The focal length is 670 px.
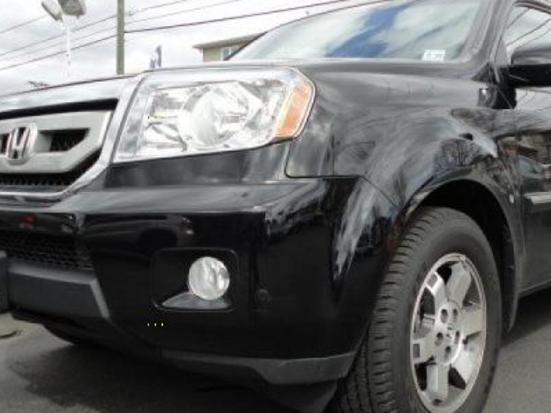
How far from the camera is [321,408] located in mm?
2021

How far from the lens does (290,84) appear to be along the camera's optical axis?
6.55 ft

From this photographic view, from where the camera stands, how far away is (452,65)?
256 centimetres

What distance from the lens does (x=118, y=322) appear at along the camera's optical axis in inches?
79.0

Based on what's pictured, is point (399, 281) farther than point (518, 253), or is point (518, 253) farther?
point (518, 253)

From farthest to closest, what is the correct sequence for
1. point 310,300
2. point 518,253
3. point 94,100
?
1. point 518,253
2. point 94,100
3. point 310,300

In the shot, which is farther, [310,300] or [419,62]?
[419,62]

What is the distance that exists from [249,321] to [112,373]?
1520 mm

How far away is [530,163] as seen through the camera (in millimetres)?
2793

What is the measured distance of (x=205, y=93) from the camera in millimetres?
2068

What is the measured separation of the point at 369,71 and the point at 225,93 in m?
0.55

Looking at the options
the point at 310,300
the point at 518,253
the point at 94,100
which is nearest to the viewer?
the point at 310,300

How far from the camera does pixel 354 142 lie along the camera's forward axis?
1985mm

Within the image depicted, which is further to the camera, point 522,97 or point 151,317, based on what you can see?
point 522,97

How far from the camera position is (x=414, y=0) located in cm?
320

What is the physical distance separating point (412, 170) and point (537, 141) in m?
1.08

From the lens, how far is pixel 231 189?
73.9 inches

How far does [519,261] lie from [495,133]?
0.54m

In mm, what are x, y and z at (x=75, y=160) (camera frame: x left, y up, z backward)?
(645, 149, -2201)

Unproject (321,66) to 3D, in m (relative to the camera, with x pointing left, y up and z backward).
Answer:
(-0.15, 0.45, -2.15)

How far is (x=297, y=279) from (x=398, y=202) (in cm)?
42

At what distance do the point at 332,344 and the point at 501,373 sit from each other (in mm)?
1577

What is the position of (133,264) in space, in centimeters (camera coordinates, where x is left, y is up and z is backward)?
(40, -16, -195)
